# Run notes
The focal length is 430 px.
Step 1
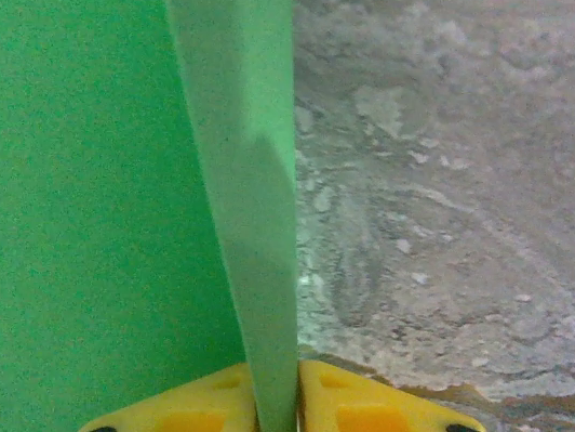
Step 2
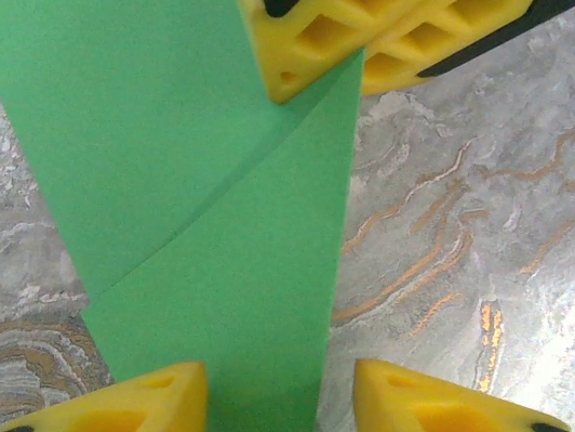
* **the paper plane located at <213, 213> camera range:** 12 centimeters.
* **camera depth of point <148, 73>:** 13 centimeters.
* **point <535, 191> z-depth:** 12 centimeters.
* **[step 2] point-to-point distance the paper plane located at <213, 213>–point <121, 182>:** 3 centimeters.
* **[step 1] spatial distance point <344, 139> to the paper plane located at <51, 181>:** 7 centimeters.
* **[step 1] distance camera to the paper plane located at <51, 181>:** 10 centimeters.
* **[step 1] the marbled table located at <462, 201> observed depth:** 8 centimeters.
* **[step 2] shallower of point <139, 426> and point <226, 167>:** Point <139, 426>.
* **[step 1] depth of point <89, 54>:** 9 centimeters.
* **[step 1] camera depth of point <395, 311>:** 9 centimeters.
